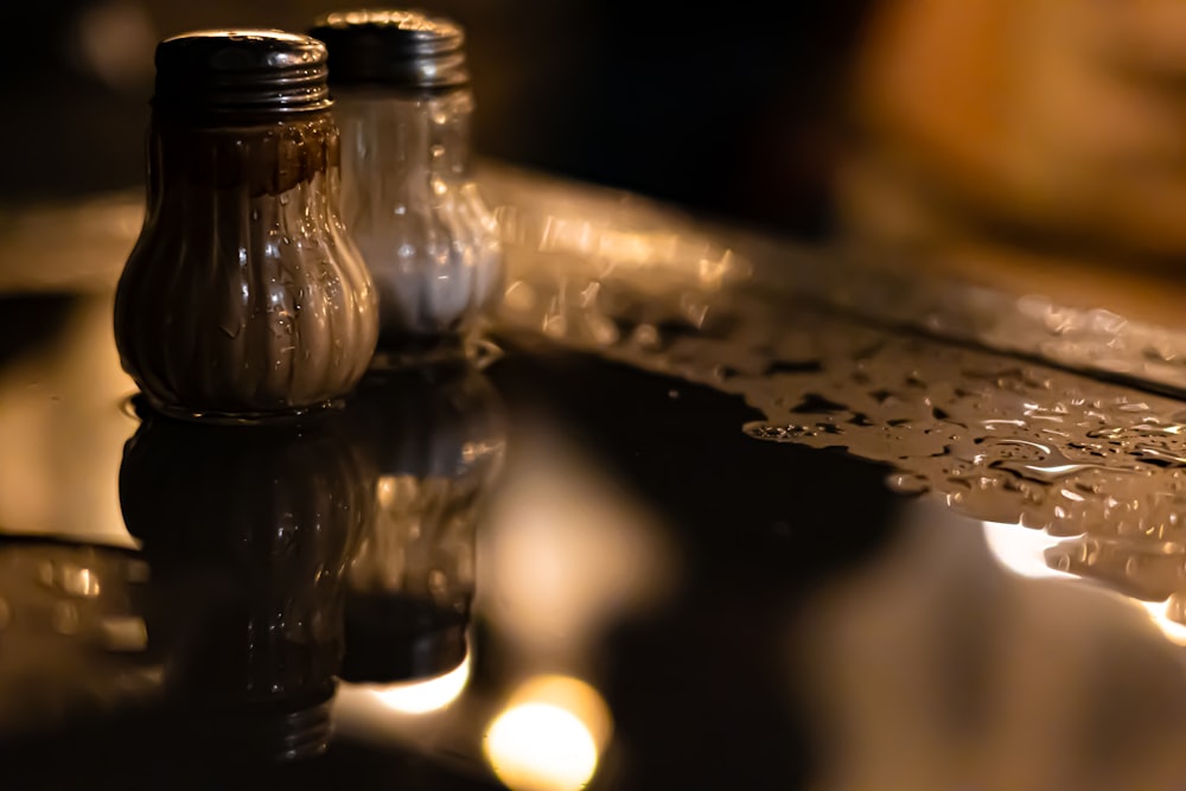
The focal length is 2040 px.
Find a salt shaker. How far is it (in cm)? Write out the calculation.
Position in the image: (243, 236)
Opposite edges: (243, 30), (247, 414)
Span in the image = √((247 - 243)² + (414 - 30)²) = 384 px
Actual span ≈ 8.6 cm
Depth = focal length · actual span / span in the image = 2040 · 8.6 / 384 = 45.7 cm
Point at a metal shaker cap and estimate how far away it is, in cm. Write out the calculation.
Position in the image: (240, 72)
Opposite edges: (157, 72), (325, 72)
Span in the image = 325 - 157 = 168 px
Actual span ≈ 3.6 cm
Depth = focal length · actual span / span in the image = 2040 · 3.6 / 168 = 43.7 cm
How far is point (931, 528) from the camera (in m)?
0.432
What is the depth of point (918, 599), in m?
0.404
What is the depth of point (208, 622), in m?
0.386
